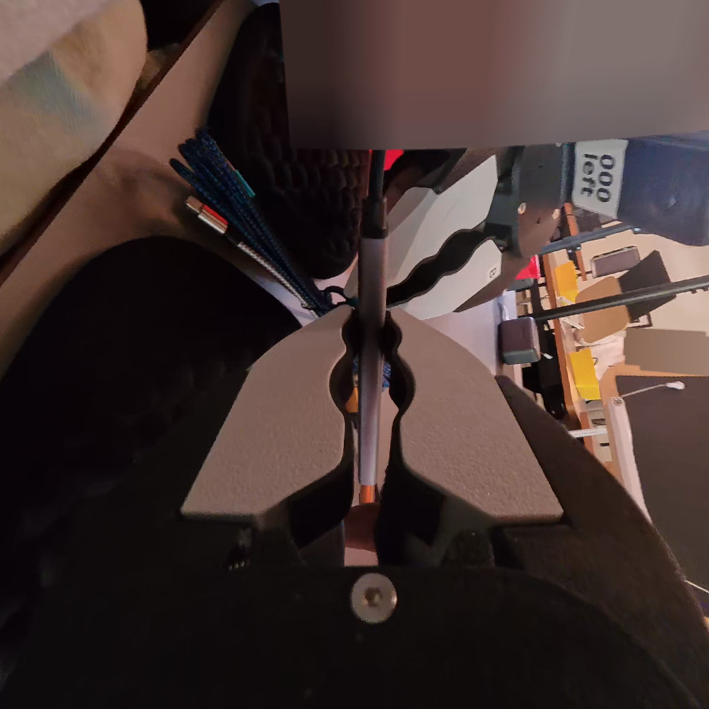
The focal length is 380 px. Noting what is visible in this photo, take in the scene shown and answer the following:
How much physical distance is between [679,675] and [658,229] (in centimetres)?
18.9

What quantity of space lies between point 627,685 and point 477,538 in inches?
0.88

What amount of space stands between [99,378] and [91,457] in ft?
0.080

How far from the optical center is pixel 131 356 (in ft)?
0.454

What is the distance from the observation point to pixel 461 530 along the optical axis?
6.7 cm

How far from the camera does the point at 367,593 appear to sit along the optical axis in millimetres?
54

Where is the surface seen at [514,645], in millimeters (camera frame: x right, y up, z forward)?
(19, -35, 47)

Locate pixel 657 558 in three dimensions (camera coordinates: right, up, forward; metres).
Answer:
(0.046, -0.031, 0.058)

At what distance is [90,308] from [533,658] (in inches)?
5.81

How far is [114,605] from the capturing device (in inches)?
2.20

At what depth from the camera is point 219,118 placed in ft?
0.655

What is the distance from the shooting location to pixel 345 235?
0.866 feet

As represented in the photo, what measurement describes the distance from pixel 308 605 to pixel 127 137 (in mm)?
192

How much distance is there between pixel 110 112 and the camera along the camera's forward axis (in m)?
0.153

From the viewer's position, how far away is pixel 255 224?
0.536 feet

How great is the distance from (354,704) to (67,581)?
4.4cm

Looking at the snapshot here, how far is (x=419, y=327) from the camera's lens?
11.2cm

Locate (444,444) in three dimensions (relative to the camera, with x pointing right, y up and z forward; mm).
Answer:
(18, -18, 77)
